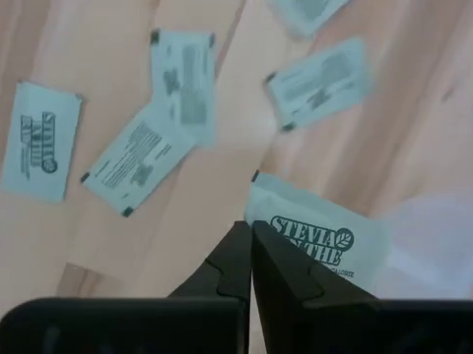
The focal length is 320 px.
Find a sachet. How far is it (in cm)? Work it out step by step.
Location: (322, 241)
Edge pixels: (249, 194), (381, 260)
Size in the image = √((381 - 249)² + (260 - 194)²) = 148 px
Actual size ≈ 5.5 cm
Depth = focal length · actual size / size in the image = 320 · 5.5 / 148 = 11.9 cm
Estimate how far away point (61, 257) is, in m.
0.192
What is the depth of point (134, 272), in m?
0.197
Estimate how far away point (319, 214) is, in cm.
11.3
